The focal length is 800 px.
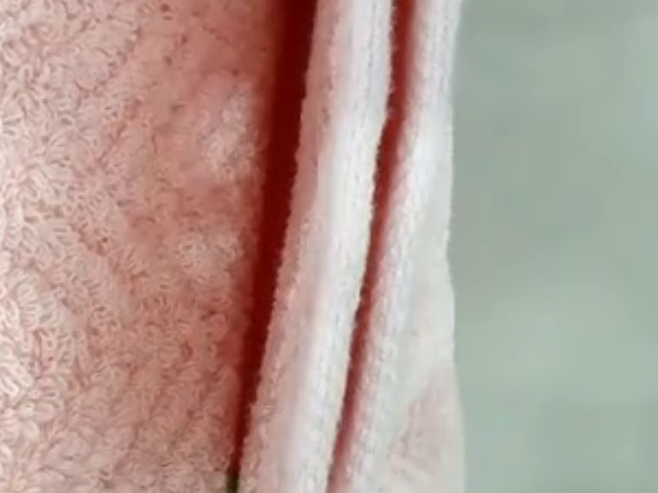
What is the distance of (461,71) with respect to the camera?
20.30 inches

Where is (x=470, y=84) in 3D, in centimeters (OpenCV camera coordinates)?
(9.4, -10.8, 51.4)

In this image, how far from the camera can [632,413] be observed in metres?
0.500

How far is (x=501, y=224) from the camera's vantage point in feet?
1.692

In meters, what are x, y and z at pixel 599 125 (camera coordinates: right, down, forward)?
(0.176, -0.080, 0.494)

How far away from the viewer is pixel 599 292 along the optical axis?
1.644ft

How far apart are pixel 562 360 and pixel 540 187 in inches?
4.52

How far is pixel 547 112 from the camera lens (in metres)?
0.503

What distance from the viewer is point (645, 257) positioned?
0.492 m

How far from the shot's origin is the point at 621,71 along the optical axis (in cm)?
48.8

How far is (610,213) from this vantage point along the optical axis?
1.629 ft

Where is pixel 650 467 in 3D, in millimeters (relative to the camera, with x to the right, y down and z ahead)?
(221, 147, 498)

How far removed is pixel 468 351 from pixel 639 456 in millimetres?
140

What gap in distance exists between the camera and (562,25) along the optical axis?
1.628ft
